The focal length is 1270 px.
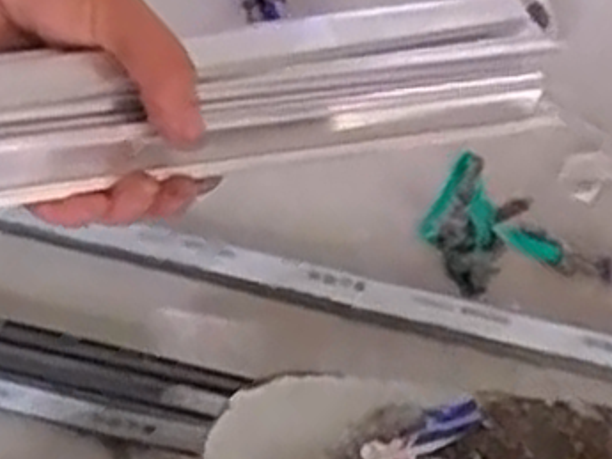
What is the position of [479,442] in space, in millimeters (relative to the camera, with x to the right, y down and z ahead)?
(79, 98, 596)

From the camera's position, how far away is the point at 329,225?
169.1 centimetres

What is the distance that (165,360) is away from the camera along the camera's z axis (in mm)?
1474

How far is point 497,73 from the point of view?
1.809 ft

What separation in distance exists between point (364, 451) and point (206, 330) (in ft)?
3.12

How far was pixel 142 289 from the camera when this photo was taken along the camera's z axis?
153.3 centimetres

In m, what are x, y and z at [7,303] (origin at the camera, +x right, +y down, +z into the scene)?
(-0.351, 0.089, 1.468)

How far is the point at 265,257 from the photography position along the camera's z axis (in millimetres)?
1598

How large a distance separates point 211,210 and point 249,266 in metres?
0.13

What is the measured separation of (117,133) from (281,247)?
1214 millimetres

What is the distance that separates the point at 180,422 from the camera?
142.9 centimetres

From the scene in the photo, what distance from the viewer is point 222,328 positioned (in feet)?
4.99

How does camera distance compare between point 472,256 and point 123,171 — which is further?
point 472,256

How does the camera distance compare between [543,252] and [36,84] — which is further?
[543,252]

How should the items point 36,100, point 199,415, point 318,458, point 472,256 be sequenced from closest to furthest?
point 36,100, point 318,458, point 199,415, point 472,256

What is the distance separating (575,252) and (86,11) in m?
1.34

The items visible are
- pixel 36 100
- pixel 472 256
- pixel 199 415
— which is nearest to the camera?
pixel 36 100

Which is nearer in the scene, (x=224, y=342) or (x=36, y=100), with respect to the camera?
(x=36, y=100)

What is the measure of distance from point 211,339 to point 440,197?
0.38 m

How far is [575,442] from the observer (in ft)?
1.98

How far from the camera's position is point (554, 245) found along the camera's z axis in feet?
5.54

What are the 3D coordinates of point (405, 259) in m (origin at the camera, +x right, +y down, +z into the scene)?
(0.128, 0.039, 1.683)

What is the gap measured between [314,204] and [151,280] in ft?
0.89
